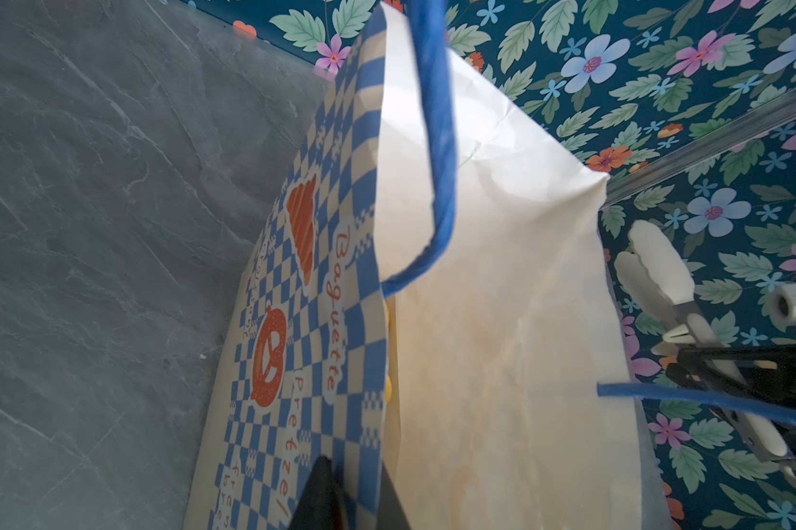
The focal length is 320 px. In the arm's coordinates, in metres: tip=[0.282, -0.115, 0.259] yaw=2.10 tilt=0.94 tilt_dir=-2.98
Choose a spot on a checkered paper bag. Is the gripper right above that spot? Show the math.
Checkered paper bag: pixel (294, 391)
Spot straight below the gripper: (233, 443)
Gap right in the picture ≈ -0.009 m (as if seen from straight overhead; perspective puts the point's pixel right of the landing spot)
Gap up in the picture ≈ 0.024 m
Picture right, in the arm's axes = (cos(yaw), sin(yaw)) = (cos(2.10), sin(2.10)) = (-0.505, 0.863)
Picture up, in the arm's axes = (-sin(yaw), cos(yaw)) = (-0.863, -0.505)
Move = gap right · picture right + gap up · picture up = -0.009 · (-0.505, 0.863) + 0.024 · (-0.863, -0.505) = (-0.016, -0.020) m
Target = tip + move = (0.282, -0.115) + (-0.016, -0.020) = (0.266, -0.135) m
Length of the move = √((-0.016)² + (-0.020)²) = 0.026 m
Lined up (within 0.02 m)? 0.026 ≥ 0.02, so no
